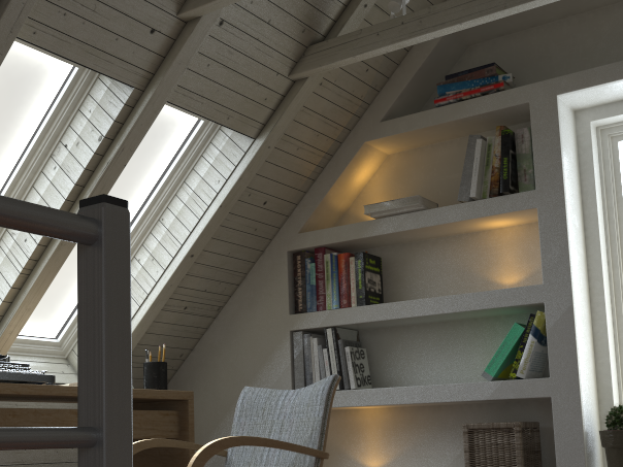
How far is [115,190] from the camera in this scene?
3395 millimetres

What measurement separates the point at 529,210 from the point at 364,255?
667mm

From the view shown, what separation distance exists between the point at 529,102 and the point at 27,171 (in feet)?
5.77

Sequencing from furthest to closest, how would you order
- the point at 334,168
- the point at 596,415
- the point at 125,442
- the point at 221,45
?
1. the point at 334,168
2. the point at 596,415
3. the point at 221,45
4. the point at 125,442

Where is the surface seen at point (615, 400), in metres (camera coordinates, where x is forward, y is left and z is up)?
(3.21, -1.05, -0.58)

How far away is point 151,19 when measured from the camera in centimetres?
269

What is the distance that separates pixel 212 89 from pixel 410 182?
105cm

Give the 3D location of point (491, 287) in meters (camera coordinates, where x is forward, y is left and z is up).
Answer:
(3.49, -0.67, -0.21)

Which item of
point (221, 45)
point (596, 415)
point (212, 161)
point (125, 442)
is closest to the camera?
point (125, 442)

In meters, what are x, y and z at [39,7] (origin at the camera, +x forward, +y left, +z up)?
(2.41, 0.72, 0.60)

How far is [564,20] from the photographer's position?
11.6 ft

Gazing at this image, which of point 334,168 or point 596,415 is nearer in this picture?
point 596,415

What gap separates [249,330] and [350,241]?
58cm

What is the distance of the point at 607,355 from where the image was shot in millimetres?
3230

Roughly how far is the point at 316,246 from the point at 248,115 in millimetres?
714

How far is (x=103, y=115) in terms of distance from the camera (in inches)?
113

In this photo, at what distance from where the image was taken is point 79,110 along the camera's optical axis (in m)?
2.93

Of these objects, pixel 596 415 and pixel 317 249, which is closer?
pixel 596 415

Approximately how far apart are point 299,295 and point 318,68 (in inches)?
38.6

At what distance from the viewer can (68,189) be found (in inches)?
114

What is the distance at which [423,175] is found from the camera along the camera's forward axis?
373 centimetres

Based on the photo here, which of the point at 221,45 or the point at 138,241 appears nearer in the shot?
the point at 221,45

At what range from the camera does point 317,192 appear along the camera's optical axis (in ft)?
12.3
